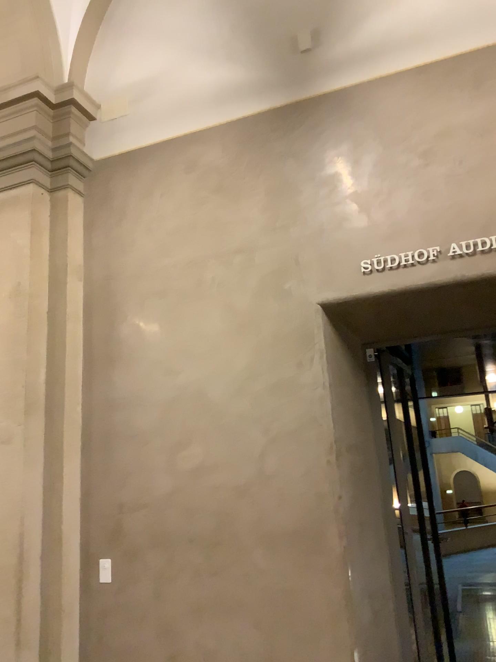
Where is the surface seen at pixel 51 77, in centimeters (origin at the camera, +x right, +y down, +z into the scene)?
(-154, -194, 433)

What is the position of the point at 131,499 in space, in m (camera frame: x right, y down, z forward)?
(-0.77, 1.17, 3.68)

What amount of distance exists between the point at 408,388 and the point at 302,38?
2.84 m

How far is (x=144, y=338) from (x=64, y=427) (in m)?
0.82

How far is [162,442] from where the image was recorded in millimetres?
3693

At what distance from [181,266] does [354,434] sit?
5.46ft

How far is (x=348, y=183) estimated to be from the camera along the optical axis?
361cm

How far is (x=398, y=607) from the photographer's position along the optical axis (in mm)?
3648

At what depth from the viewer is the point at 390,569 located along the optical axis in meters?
3.59

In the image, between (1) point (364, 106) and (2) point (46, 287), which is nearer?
(1) point (364, 106)

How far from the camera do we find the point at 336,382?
3.46m

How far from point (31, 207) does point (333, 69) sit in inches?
95.7

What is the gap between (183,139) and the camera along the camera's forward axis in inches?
165

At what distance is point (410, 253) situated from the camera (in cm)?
336

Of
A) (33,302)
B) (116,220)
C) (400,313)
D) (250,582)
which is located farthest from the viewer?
(116,220)

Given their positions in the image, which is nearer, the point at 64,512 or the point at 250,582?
the point at 250,582

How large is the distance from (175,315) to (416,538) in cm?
258

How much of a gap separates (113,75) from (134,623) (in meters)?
4.12

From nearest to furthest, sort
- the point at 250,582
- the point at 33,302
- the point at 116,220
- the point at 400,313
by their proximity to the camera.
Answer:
the point at 250,582, the point at 400,313, the point at 33,302, the point at 116,220

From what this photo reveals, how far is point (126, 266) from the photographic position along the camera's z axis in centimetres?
411

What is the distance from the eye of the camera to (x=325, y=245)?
11.7ft

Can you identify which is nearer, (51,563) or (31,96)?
(51,563)

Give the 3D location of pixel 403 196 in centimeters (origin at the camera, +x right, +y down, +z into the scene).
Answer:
(98, -80, 346)
